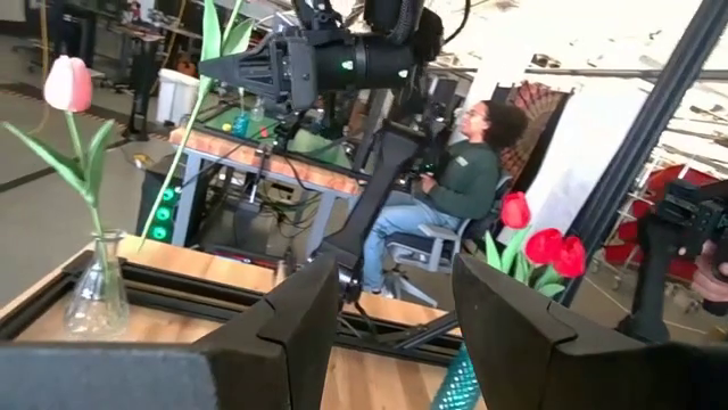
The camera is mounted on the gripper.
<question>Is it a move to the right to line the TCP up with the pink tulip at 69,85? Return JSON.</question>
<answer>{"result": false}</answer>
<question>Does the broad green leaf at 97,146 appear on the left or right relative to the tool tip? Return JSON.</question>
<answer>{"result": "left"}</answer>
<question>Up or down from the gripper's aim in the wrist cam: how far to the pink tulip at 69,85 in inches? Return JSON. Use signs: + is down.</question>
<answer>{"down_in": -1.8}</answer>
